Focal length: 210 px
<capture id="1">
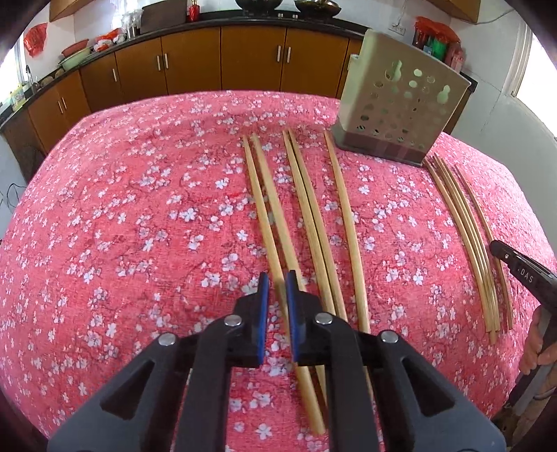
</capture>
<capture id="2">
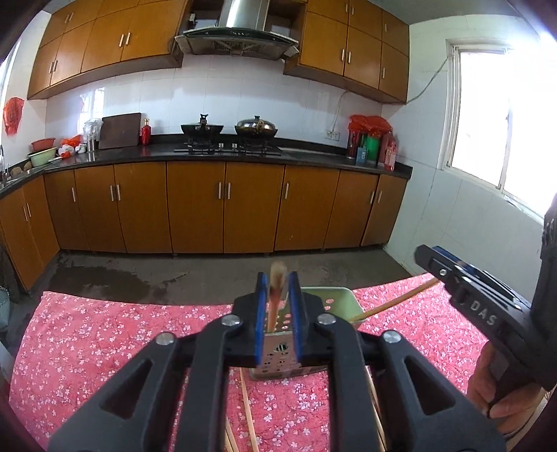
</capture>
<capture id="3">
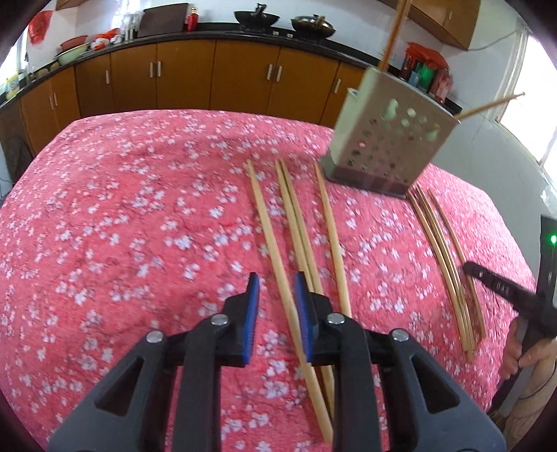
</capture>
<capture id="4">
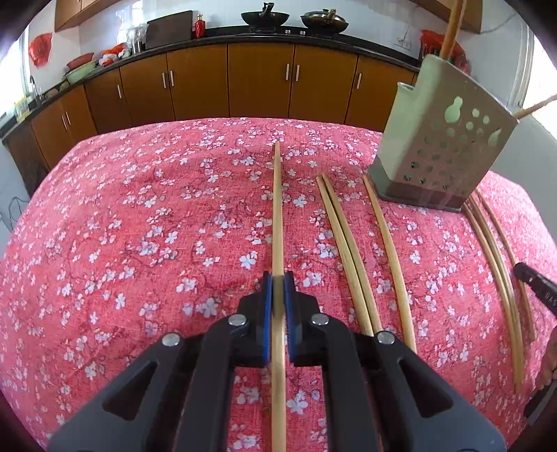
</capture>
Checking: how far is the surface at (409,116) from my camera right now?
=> about 5.1 inches
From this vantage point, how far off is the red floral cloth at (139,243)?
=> about 5.3 inches
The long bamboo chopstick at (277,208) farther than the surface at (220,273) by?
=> about 1.3 inches
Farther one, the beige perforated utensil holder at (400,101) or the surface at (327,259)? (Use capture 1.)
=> the beige perforated utensil holder at (400,101)
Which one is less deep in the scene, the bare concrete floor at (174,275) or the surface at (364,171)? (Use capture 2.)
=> the bare concrete floor at (174,275)
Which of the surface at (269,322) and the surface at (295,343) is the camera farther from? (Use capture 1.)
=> the surface at (269,322)
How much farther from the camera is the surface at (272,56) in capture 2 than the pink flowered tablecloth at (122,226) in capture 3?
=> 46.9 inches
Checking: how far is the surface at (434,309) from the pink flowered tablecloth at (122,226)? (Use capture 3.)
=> about 11.8 inches
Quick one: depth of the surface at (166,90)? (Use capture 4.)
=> about 39.9 inches
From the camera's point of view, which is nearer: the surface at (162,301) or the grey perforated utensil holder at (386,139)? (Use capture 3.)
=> the surface at (162,301)
